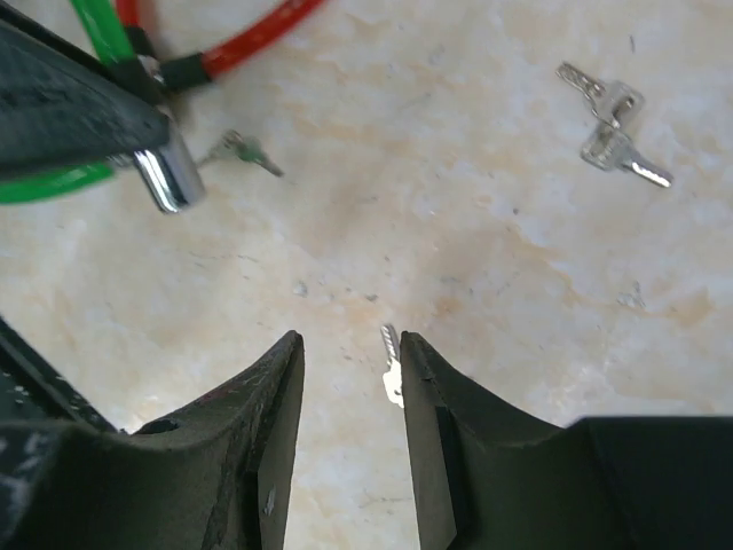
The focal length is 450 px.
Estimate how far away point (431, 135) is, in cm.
23.4
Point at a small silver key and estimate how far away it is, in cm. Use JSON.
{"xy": [614, 102], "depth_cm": 20.8}
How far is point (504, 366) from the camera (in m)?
0.232
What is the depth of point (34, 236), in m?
0.316
